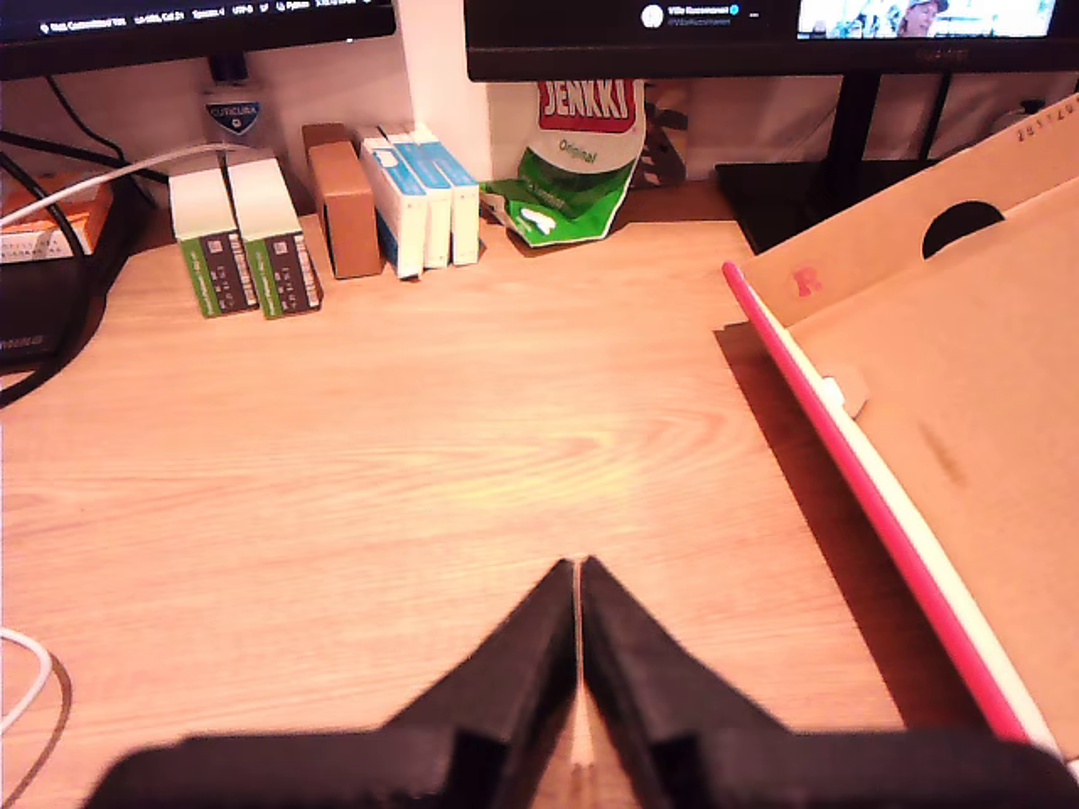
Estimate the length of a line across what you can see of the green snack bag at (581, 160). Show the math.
Physical span ≈ 8.1 cm
Edge pixels: (533, 134), (627, 186)
Span in the image = √((627 - 533)² + (186 - 134)²) = 107 px
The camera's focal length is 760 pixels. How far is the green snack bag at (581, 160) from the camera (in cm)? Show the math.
Depth = focal length × physical span / span in the image = 760 × 8.1 / 107 = 57.5 cm
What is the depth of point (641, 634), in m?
0.100
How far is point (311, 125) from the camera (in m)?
0.557
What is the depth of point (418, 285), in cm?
47.7
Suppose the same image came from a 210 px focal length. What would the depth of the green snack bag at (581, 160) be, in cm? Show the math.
Depth = focal length × physical span / span in the image = 210 × 8.1 / 107 = 15.9 cm
